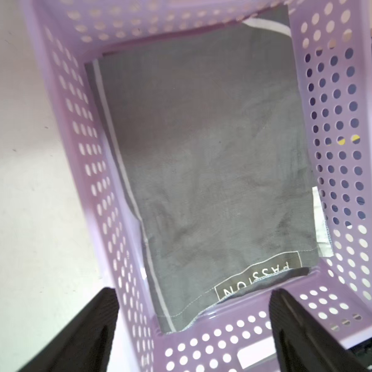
In the gripper's forward direction, the gap from the tips to the pillowcase at column 209, row 162 measures 13.3 centimetres.
The lateral shift required before the jaws line up with the pillowcase at column 209, row 162 is 1.8 centimetres to the right.
